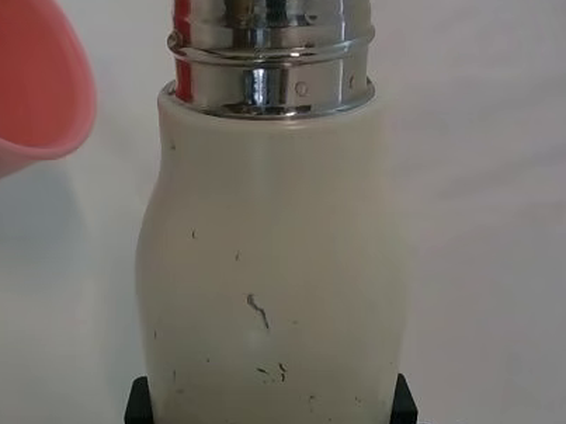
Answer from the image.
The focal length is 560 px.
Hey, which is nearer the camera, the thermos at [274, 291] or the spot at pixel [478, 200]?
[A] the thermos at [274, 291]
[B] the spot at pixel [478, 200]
A

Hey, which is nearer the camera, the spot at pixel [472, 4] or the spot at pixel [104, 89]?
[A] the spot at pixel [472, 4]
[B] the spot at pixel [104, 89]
B

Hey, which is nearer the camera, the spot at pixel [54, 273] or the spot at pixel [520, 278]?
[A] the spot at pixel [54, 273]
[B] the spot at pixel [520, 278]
A

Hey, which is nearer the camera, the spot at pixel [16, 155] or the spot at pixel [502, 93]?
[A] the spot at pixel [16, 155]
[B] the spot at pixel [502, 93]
A

